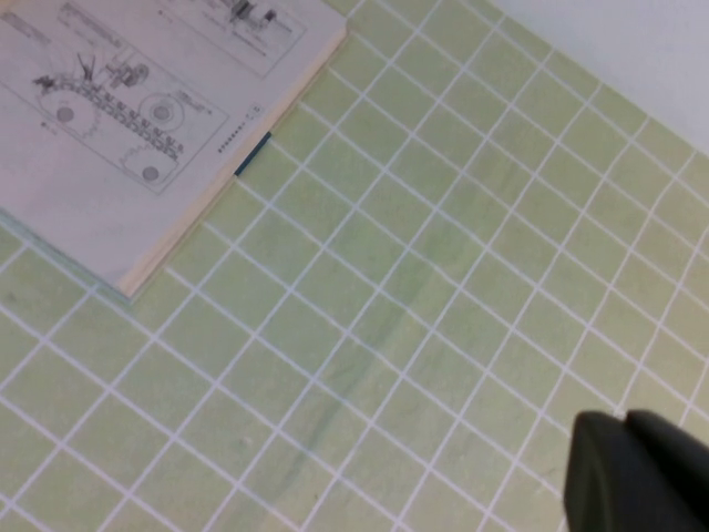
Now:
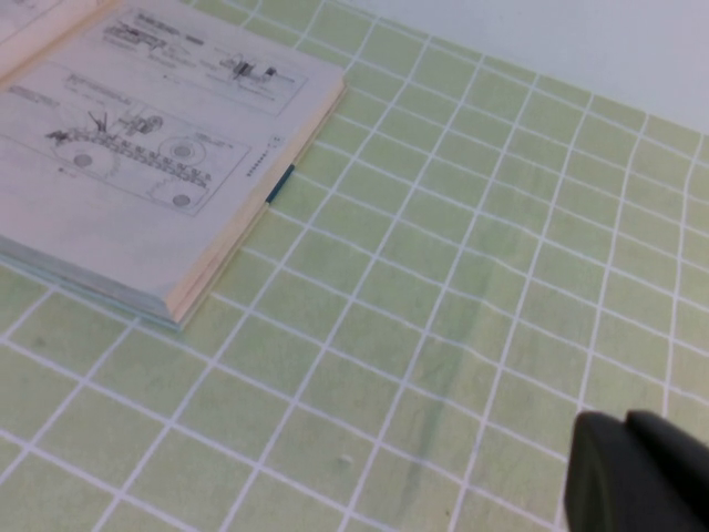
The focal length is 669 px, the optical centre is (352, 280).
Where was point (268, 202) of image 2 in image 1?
[236, 174]
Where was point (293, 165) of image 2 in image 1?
[269, 133]
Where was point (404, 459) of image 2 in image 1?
[294, 447]
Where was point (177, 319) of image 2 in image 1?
[130, 294]
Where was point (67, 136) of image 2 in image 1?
[53, 83]
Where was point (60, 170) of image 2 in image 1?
[42, 124]
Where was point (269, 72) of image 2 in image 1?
[268, 16]
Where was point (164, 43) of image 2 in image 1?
out of view
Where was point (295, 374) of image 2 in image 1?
[222, 358]
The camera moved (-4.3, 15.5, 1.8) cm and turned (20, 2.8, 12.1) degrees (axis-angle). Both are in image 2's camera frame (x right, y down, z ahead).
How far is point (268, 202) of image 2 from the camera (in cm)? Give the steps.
In image 1: (236, 174)
Lens distortion: small
Corrected for the turn = (236, 174) rotated by (-20, -2.8, -12.1) degrees = (205, 440)
Shift in y = 440 − 202 = 238 px
Pixels from centre = 440 − 280 = 160 px
Depth = (focal length × move down − pixels from centre × move ahead) ÷ shift = (669 × 15.5 − 160 × 1.8) ÷ 238 = (10369.5 − 288) ÷ 238 = 10081.5 ÷ 238 = 42.4 cm
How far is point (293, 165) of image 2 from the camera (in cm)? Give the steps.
In image 1: (269, 133)
Lens distortion: small
Corrected for the turn = (269, 133) rotated by (-20, -2.8, -12.1) degrees = (232, 392)
Shift in y = 392 − 165 = 227 px
Pixels from centre = 392 − 280 = 112 px
Depth = (focal length × move down − pixels from centre × move ahead) ÷ shift = (669 × 15.5 − 112 × 1.8) ÷ 227 = (10369.5 − 201.6) ÷ 227 = 10167.9 ÷ 227 = 44.8 cm
